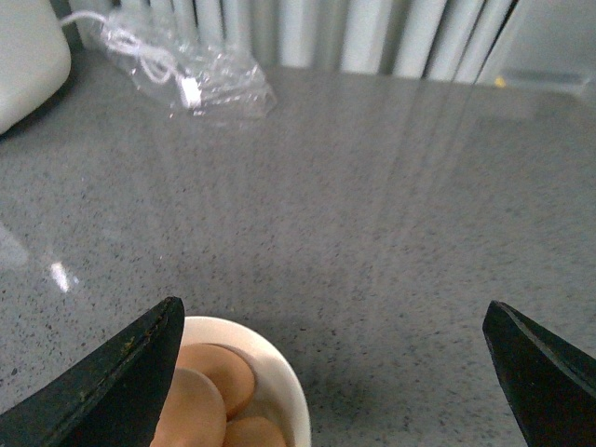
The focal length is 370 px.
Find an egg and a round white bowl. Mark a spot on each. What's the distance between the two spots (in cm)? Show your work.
Egg: pixel (222, 365), depth ≈ 17.8 cm
Round white bowl: pixel (277, 400), depth ≈ 17.7 cm
Offset in the image plane ≈ 3.2 cm
Depth offset = 17.8 - 17.7 = 0.1 cm
Total distance = √(offset in the image plane² + depth offset²) = √(3.2² + 0.1²) = 3.2 cm
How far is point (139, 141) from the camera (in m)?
0.360
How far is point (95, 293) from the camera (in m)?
0.248
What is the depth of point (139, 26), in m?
0.449
